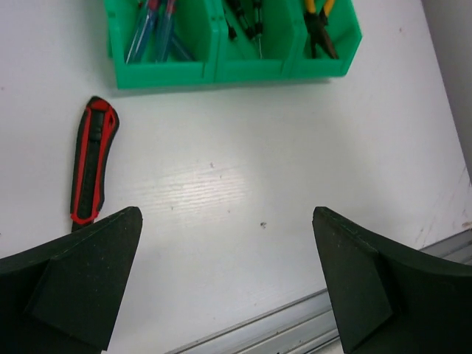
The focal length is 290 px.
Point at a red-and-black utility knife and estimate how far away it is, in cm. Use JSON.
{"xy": [99, 125], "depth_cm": 31.8}
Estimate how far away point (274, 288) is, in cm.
39.5
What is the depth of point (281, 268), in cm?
40.4
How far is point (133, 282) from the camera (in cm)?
32.3
